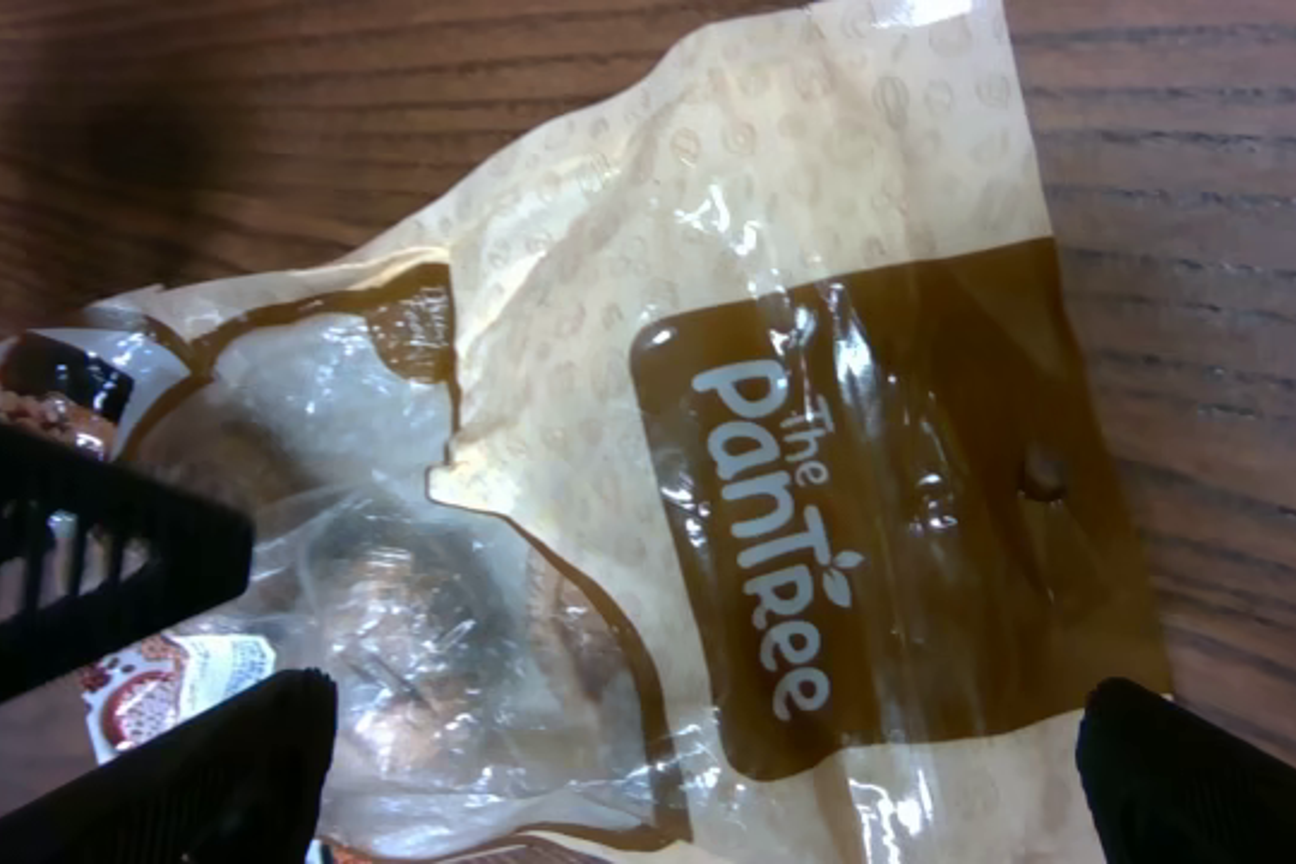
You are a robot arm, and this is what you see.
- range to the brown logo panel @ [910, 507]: 12 centimeters
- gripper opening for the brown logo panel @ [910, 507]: 7 centimeters
